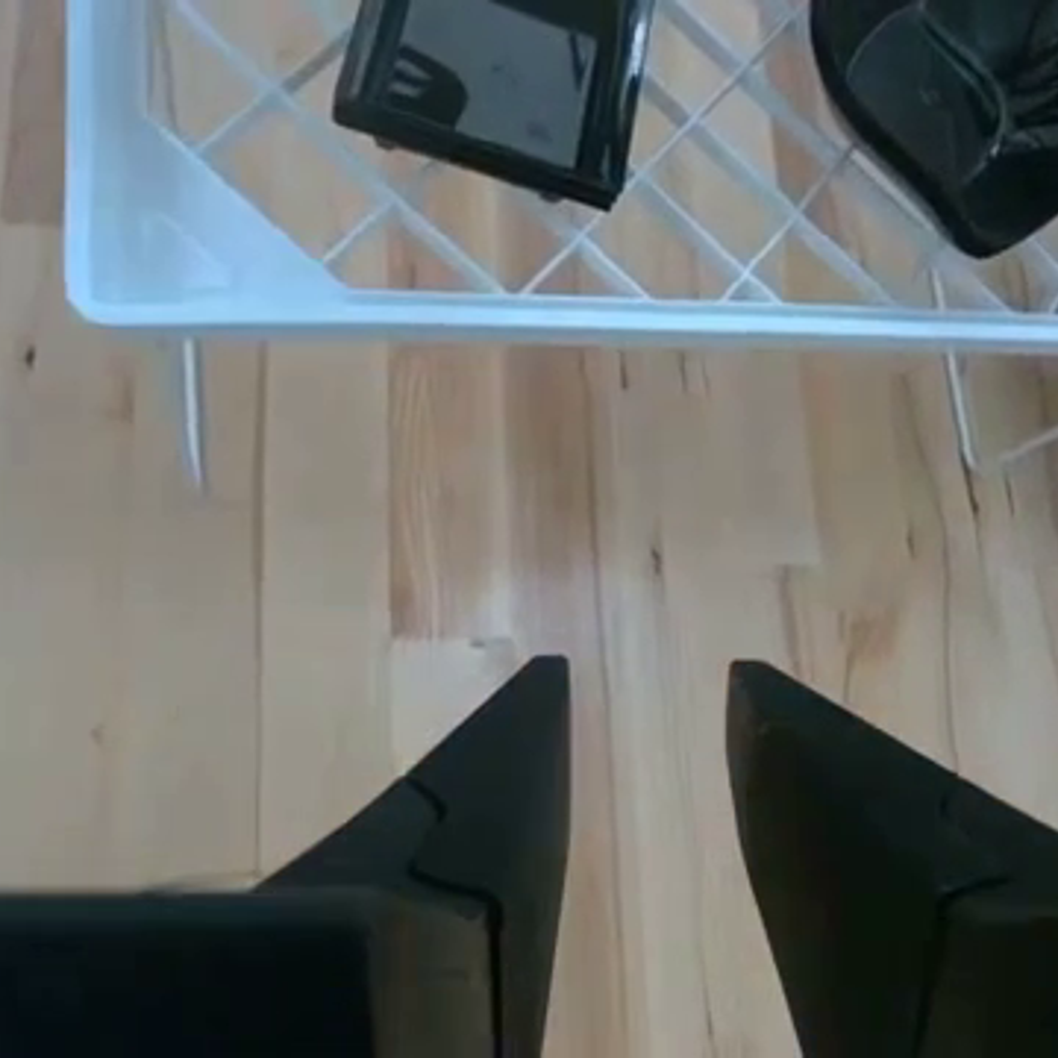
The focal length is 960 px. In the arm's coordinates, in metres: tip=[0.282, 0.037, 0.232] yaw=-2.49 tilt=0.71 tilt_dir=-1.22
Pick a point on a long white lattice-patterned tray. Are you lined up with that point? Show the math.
Long white lattice-patterned tray: pixel (268, 230)
Spot straight below the gripper: (431, 792)
Offset right in the image ≈ -0.057 m
Offset up in the image ≈ 0.104 m
Image right, in the arm's axes = (cos(yaw), sin(yaw)) = (cos(-2.49), sin(-2.49)) = (-0.795, -0.606)
Image up, in the arm's axes = (-sin(yaw), cos(yaw)) = (0.606, -0.795)
Move = offset right * image right + offset up * image up = -0.057 * (-0.795, -0.606) + 0.104 * (0.606, -0.795) = (0.108, -0.048) m
Goal = tip + move = (0.282, 0.037) + (0.108, -0.048) = (0.390, -0.011) m
Length of the move = sqrt(0.108^2 + (-0.048)^2) = 0.118 m
Lined up (within 0.02 m)? 0.118 >= 0.02, so no
